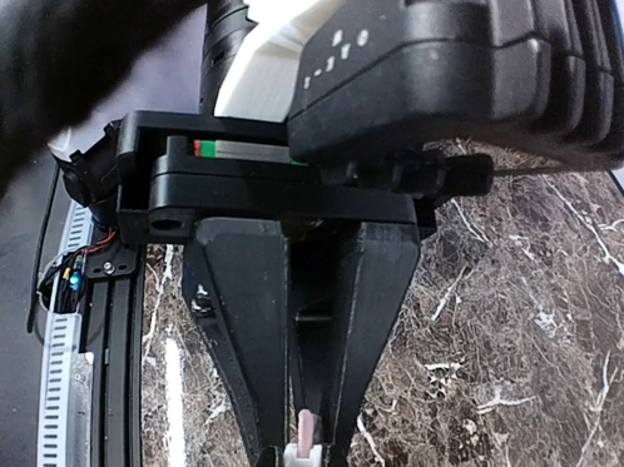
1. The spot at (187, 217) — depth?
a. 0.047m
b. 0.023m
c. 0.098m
c. 0.098m
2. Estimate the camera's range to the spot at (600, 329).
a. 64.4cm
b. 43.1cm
b. 43.1cm
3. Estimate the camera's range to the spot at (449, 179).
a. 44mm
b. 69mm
b. 69mm
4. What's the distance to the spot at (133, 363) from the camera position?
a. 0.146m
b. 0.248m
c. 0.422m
c. 0.422m
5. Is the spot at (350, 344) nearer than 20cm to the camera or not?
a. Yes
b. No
a. Yes
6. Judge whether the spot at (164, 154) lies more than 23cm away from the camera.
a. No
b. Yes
a. No
